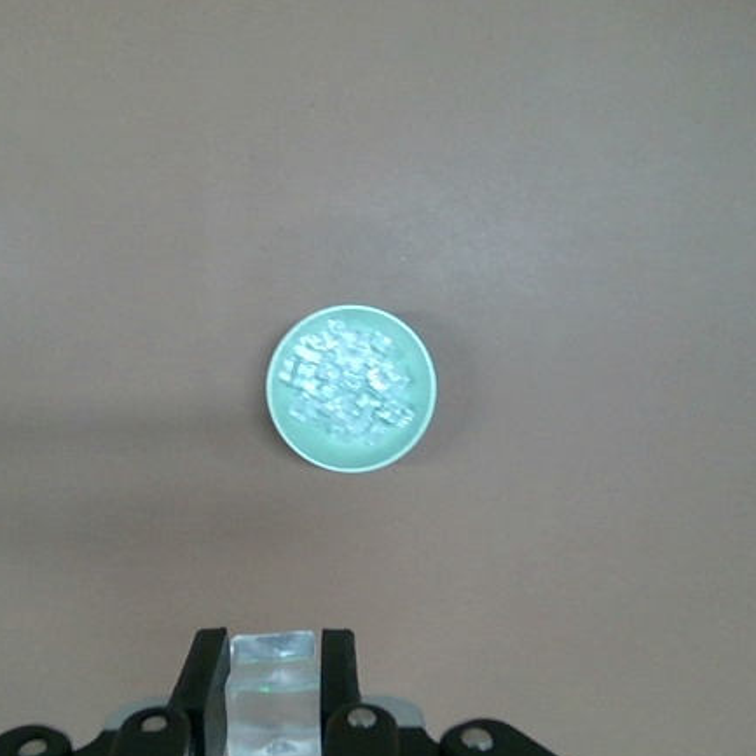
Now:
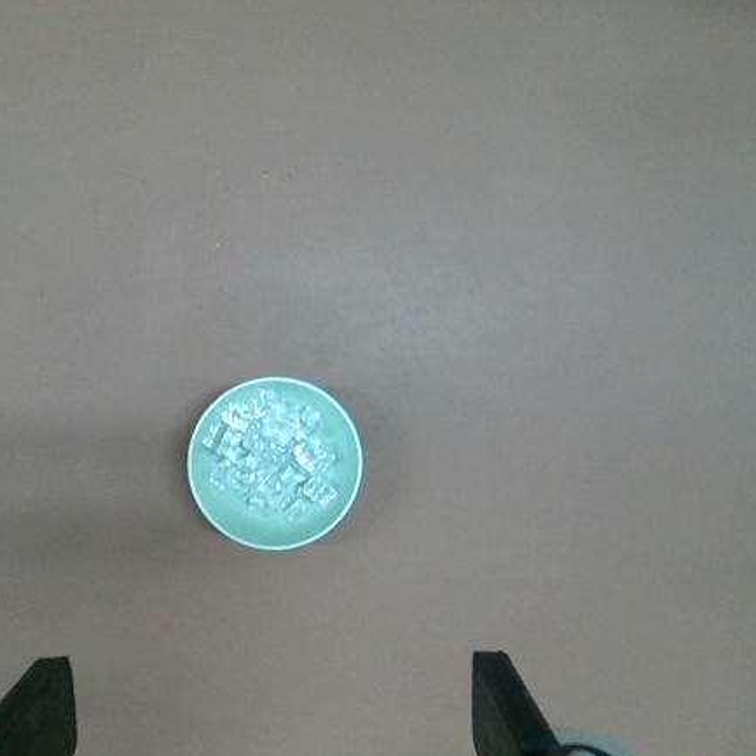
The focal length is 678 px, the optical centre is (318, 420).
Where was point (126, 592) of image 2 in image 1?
[225, 526]
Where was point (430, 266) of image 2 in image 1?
[486, 178]
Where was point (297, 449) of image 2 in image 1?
[371, 375]
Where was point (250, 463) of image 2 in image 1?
[327, 392]
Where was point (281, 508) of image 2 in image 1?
[361, 433]
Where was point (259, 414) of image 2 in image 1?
[330, 344]
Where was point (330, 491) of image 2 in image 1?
[407, 412]
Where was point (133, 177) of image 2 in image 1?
[187, 130]
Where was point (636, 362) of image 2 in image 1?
[712, 251]
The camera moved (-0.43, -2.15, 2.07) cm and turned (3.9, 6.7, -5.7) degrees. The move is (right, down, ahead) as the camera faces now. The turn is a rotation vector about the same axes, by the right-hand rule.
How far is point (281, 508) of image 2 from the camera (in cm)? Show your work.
Same point in image 1: (361, 433)
Lens distortion: small
Corrected for the turn = (361, 433) rotated by (-3.9, -6.7, 5.7) degrees = (278, 480)
Parallax in y = 480 − 508 = -28 px
Pixels from centre = 480 − 420 = 60 px
Depth = (focal length × move down − pixels from centre × move ahead) / parallax = (678 × (-2.15) − 60 × 2.07) / (-28) = (-1457.7 − 124.2) / (-28) = -1581.9 / (-28) = 56.5 cm
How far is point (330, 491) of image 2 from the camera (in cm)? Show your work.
Same point in image 1: (407, 412)
Lens distortion: small
Corrected for the turn = (407, 412) rotated by (-3.9, -6.7, 5.7) degrees = (325, 463)
Parallax in y = 463 − 491 = -28 px
Pixels from centre = 463 − 420 = 43 px
Depth = (focal length × move down − pixels from centre × move ahead) / parallax = (678 × (-2.15) − 43 × 2.07) / (-28) = (-1457.7 − 89.01) / (-28) = -1546.71 / (-28) = 55.2 cm
